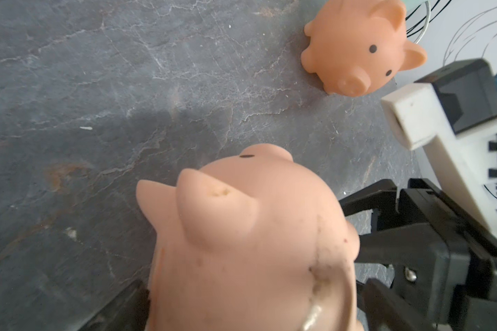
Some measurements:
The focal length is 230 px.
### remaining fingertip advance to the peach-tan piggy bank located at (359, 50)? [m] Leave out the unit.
0.189

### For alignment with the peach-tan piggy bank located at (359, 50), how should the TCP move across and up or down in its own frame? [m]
right by 0.105; up by 0.069

